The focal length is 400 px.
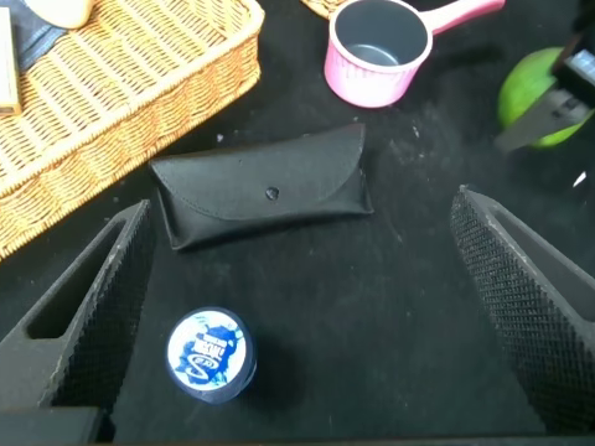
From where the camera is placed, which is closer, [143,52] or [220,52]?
[220,52]

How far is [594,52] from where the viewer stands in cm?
24.5

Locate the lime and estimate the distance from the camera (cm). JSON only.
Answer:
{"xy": [528, 84], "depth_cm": 30.6}

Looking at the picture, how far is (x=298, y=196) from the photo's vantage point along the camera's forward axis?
1.002ft

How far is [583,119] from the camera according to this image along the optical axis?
267 mm

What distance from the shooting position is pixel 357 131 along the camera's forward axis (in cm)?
32.0

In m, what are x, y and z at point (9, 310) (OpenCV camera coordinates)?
(-0.211, 0.064, 0.278)

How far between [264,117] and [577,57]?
0.748 ft

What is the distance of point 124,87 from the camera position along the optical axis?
1.154 ft

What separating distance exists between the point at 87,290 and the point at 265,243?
236 mm

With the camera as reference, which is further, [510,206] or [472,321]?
[510,206]

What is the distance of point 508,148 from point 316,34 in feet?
0.717

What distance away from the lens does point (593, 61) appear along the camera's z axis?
245 millimetres

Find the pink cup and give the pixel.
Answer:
(379,56)

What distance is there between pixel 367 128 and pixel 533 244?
11.43 inches

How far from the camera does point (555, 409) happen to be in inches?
3.29

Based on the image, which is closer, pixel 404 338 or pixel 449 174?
pixel 404 338

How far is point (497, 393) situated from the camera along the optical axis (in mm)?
290

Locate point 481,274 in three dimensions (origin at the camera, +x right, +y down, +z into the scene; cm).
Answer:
(4.8, 1.4, 10.8)
